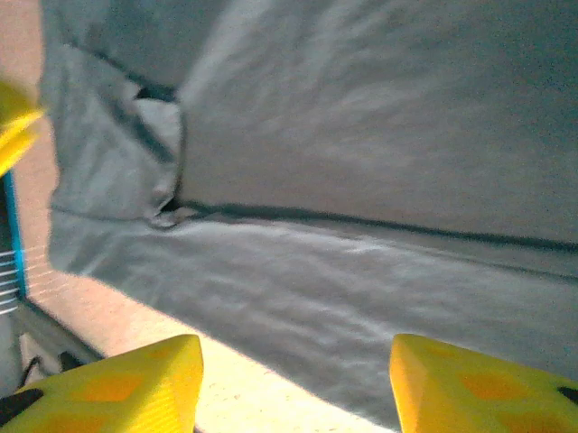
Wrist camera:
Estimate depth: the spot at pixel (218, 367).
311 millimetres.

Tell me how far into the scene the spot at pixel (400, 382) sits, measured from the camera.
85 millimetres.

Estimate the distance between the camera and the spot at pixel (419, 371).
72 millimetres.

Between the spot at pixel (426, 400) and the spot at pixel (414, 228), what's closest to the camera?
The spot at pixel (426, 400).

